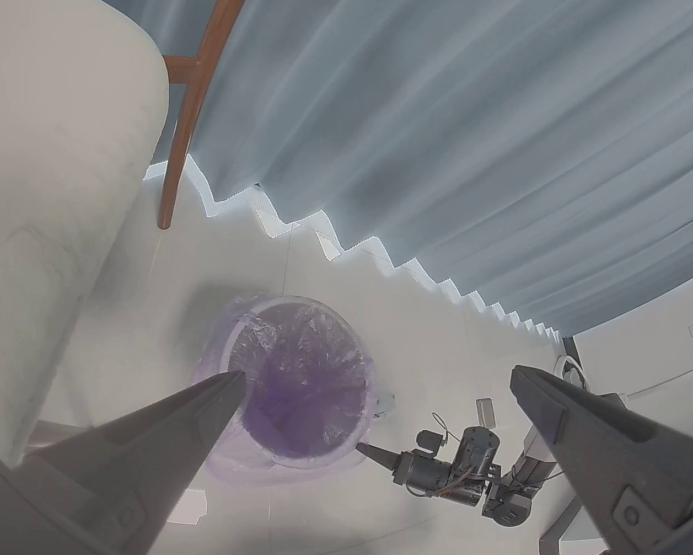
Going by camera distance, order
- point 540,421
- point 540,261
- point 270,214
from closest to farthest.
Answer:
point 540,421 < point 270,214 < point 540,261

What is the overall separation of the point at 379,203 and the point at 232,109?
0.438m

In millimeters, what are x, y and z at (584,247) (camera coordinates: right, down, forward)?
(898, -83, 869)

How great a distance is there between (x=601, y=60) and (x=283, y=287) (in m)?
0.864

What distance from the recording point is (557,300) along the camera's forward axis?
1.242 m

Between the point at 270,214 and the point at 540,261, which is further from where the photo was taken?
the point at 540,261

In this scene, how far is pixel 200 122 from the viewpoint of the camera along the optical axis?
54.8 centimetres

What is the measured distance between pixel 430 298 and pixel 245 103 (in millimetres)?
891

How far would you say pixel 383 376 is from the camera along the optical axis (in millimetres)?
800

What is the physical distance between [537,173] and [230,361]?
0.762 meters

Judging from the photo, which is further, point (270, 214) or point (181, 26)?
point (270, 214)

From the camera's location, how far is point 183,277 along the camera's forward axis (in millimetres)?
566

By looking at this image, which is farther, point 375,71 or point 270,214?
point 270,214

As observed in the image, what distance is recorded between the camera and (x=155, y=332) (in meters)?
0.494

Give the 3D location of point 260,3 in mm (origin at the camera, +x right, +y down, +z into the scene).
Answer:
(-156, -443, 335)

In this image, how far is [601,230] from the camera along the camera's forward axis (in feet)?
2.546

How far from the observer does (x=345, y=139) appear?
0.567 meters

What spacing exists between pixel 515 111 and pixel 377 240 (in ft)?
2.115

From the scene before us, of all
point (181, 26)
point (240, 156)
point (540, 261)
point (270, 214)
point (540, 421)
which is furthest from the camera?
point (540, 261)

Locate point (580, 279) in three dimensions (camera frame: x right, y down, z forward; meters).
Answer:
(1.054, 0.046, 1.058)

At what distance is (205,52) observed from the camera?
281 mm

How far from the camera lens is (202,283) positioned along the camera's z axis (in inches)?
23.13

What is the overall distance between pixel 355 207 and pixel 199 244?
17.04 inches
